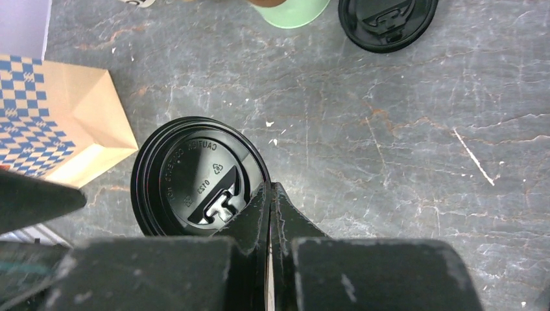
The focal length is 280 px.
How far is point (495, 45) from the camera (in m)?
0.274
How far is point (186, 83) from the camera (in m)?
0.419
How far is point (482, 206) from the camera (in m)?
0.286
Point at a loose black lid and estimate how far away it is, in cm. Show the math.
Position in the image: (388, 19)
Edge pixels: (341, 26), (427, 26)
Span in the image = 427 − 341 = 86 px
True span ≈ 8.4 cm
Depth = focal length × true span ÷ span in the image = 280 × 8.4 ÷ 86 = 27.3 cm
